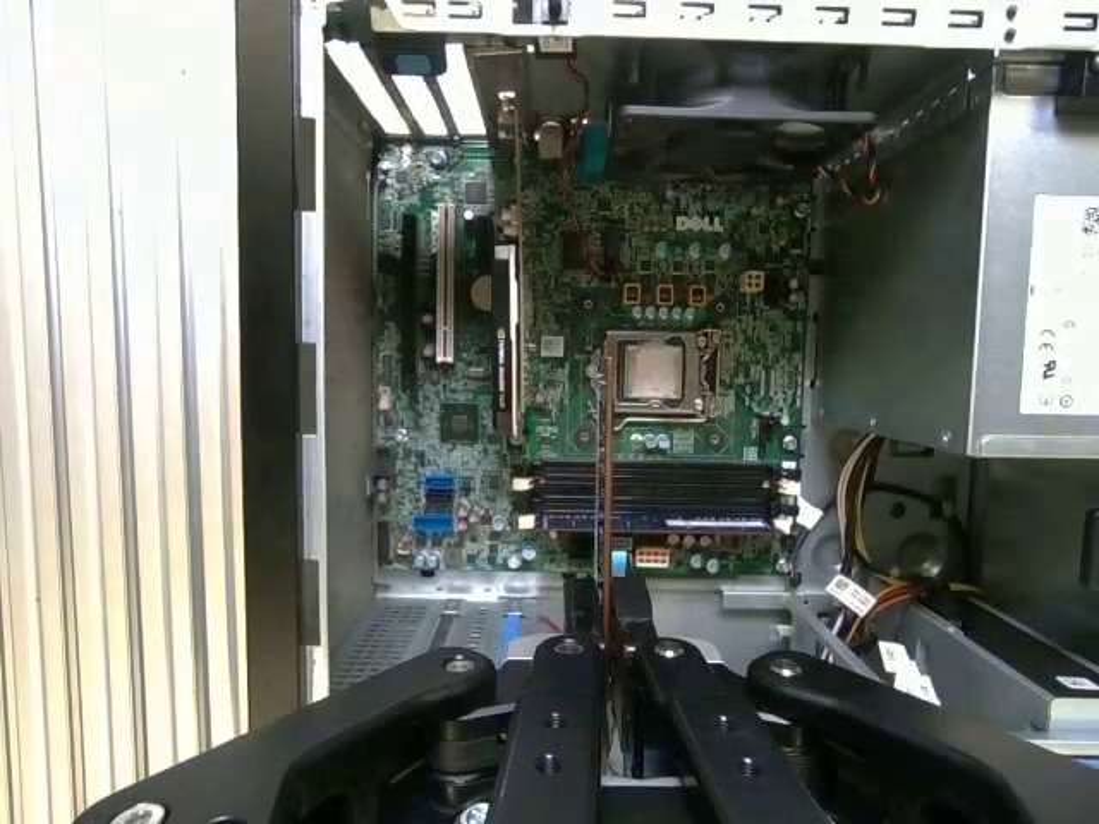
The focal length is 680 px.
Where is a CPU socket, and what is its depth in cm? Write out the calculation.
Position in the image: (665, 373)
Endpoints: (662, 332), (662, 418)
Size in the image = 418 − 332 = 86 px
True size ≈ 4.8 cm
Depth = focal length × true size ÷ size in the image = 680 × 4.8 ÷ 86 = 38.0 cm
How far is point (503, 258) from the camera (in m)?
0.32
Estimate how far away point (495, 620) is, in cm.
37.9
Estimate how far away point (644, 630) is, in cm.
13.7
